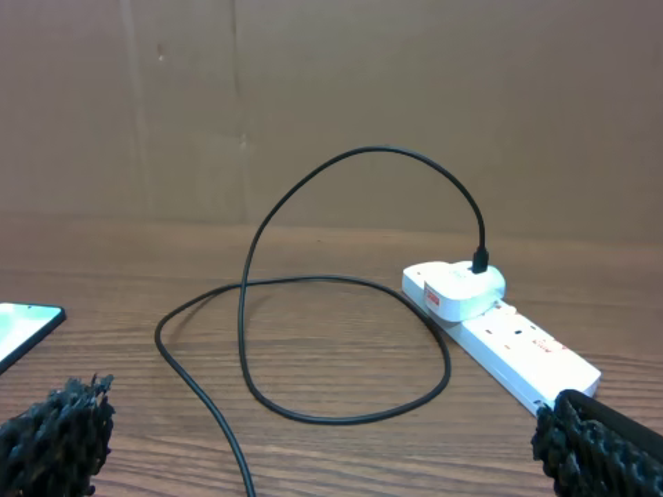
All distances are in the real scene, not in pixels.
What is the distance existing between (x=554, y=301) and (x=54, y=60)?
677mm

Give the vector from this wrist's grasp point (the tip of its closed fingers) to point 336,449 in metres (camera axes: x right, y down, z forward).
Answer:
(0.003, 0.101, 0.208)

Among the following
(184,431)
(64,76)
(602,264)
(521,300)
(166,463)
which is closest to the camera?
(166,463)

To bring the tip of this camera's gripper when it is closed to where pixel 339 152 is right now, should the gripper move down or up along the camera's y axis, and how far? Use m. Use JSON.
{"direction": "up", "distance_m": 0.162}

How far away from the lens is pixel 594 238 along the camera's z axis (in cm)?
61.0

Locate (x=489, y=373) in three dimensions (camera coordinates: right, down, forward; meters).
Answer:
(0.131, 0.103, 0.368)

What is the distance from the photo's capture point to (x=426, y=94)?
1.827ft

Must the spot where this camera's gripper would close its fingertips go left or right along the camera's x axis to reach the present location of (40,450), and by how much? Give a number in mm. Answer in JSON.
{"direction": "left", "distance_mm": 48}

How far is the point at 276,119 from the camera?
0.586 m

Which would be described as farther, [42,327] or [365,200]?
[365,200]

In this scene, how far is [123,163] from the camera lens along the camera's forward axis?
63.1 cm

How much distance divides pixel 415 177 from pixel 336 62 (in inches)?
7.00

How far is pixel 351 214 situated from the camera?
0.631 metres

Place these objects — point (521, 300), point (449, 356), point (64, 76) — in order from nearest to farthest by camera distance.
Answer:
point (449, 356) < point (521, 300) < point (64, 76)

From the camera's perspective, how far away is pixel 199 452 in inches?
11.81

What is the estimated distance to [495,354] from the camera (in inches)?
14.01

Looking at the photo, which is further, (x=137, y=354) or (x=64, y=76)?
(x=64, y=76)

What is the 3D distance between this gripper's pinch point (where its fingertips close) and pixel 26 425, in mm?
55

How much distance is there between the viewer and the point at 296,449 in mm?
302

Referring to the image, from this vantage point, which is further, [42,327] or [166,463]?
[42,327]

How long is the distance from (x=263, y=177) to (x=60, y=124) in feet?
0.951

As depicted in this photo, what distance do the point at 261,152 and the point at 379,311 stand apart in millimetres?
286

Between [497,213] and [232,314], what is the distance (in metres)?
0.382

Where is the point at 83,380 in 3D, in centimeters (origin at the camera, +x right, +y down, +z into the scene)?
(-19.8, 10.5, 35.7)

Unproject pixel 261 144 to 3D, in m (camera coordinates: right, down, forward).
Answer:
(-0.093, -0.140, 0.602)

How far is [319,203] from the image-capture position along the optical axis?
628 millimetres

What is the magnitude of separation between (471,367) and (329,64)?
393mm
